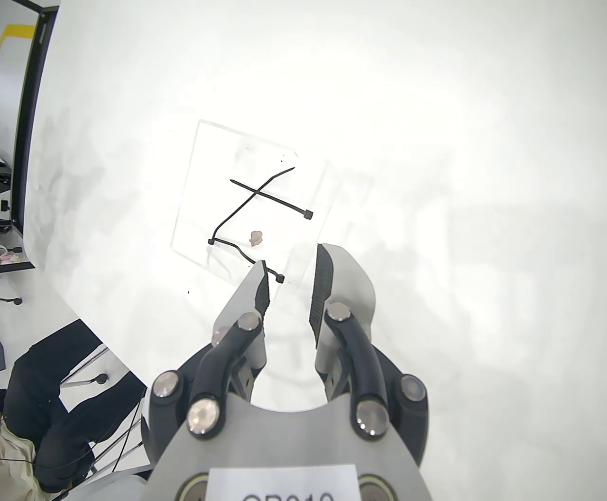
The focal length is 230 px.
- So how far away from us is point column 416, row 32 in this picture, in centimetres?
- Approximately 12.7 centimeters
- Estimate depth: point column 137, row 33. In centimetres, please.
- Approximately 20.3 centimeters
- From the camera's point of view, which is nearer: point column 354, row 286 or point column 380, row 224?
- Point column 354, row 286
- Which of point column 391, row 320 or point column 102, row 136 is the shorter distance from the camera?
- Point column 391, row 320
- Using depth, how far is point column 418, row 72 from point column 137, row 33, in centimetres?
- Approximately 27.4 centimeters
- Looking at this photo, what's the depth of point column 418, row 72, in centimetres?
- Approximately 13.1 centimeters
